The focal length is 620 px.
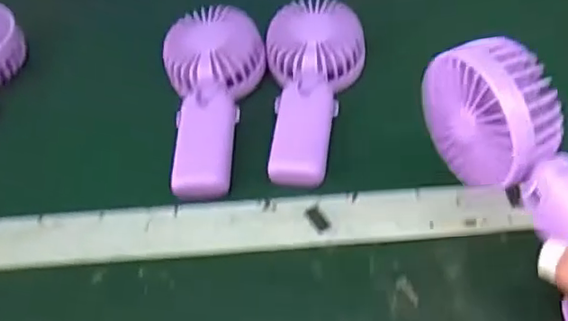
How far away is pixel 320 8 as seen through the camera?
54.5 centimetres

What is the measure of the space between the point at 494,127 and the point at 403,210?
0.125 metres

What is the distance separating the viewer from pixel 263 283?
41.6 cm

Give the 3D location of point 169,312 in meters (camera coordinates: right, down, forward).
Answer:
(-0.075, 0.100, 0.410)

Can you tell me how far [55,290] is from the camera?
424 millimetres

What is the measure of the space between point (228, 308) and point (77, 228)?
13.4 centimetres

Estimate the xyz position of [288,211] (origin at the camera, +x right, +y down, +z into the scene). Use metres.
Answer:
(0.003, 0.037, 0.450)

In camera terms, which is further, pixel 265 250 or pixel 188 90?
pixel 188 90

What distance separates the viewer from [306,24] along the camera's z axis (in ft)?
1.747

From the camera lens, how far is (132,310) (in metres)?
0.413

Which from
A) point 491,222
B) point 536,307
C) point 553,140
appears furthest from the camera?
point 491,222

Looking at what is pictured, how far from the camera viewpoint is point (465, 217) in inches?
17.06

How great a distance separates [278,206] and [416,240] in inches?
4.04

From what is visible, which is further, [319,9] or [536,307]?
[319,9]

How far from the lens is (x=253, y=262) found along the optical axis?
1.406 feet

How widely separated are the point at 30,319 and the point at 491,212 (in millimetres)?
321

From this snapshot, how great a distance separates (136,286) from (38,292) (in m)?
0.064

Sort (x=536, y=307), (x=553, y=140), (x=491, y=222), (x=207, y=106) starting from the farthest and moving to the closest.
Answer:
(x=207, y=106)
(x=491, y=222)
(x=536, y=307)
(x=553, y=140)

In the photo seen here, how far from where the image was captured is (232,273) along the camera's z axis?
425 mm

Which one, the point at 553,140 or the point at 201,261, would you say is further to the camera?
the point at 201,261

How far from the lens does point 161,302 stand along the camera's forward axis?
0.417 m

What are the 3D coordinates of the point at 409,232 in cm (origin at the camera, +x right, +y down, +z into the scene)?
(8.8, 5.1, 43.1)

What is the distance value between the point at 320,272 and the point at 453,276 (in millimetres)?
89
